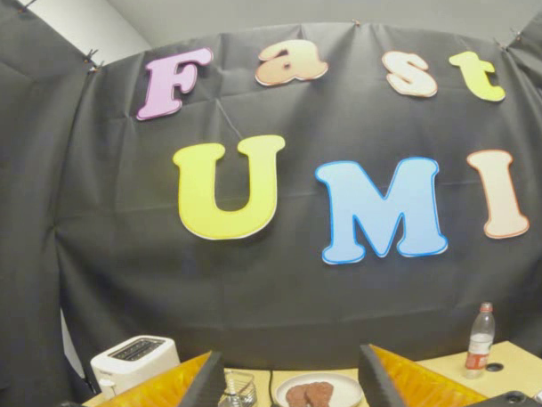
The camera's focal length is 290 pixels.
1. distance camera point (421, 265)
A) 53.7 inches B) 14.8 inches C) 7.8 inches D) 28.2 inches
D) 28.2 inches
2. farther from camera: point (82, 272) or point (148, 345)?
A) point (82, 272) B) point (148, 345)
A) point (82, 272)
3. What's the range from the camera to point (490, 218)?
A) 41.0 inches B) 18.6 inches C) 60.8 inches D) 27.6 inches
D) 27.6 inches
4. If I'm looking through this camera, how far away is point (139, 170)?
A) 83.8 inches B) 35.5 inches C) 54.6 inches
B) 35.5 inches
